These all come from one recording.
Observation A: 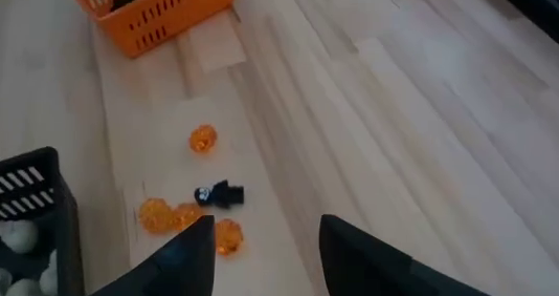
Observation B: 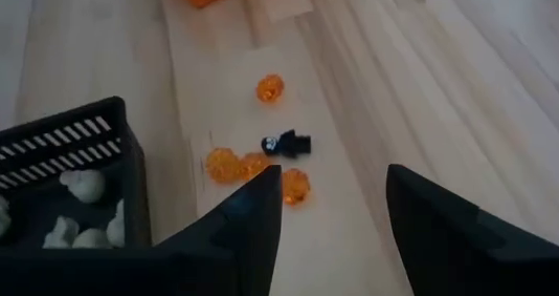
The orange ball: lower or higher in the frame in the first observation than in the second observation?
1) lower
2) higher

1) lower

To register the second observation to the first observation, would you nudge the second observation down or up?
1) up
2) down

2) down

